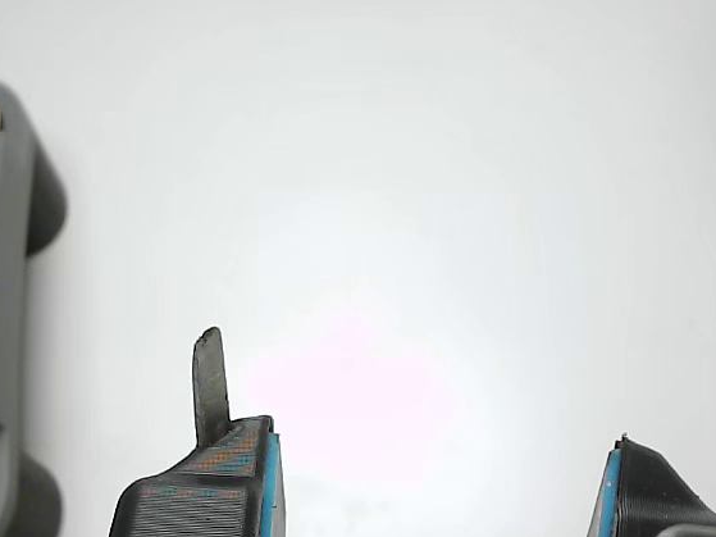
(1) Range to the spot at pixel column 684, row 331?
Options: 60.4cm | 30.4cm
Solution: 30.4cm
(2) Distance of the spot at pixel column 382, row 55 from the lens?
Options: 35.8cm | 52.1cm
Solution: 35.8cm
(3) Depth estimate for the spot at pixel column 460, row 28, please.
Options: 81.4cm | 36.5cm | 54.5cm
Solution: 36.5cm
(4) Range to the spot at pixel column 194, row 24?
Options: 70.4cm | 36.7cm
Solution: 36.7cm
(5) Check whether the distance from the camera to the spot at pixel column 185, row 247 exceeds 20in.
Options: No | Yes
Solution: No
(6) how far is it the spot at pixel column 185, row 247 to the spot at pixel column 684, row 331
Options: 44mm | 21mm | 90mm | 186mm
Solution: 186mm
